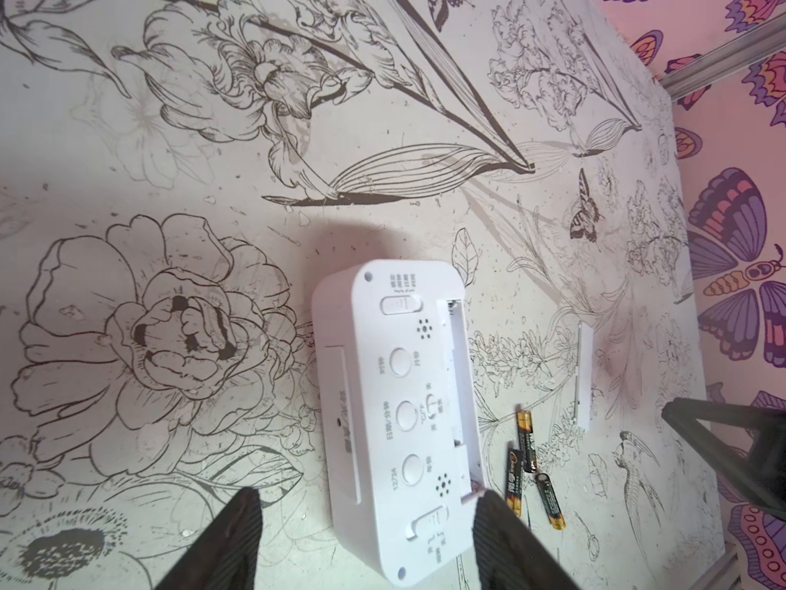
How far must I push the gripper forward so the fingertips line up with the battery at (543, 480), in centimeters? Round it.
13 centimeters in the pointing direction.
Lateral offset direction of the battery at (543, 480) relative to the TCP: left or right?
Right.
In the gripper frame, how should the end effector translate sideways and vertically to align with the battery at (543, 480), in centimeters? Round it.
Move 14 centimeters right and 15 centimeters down.
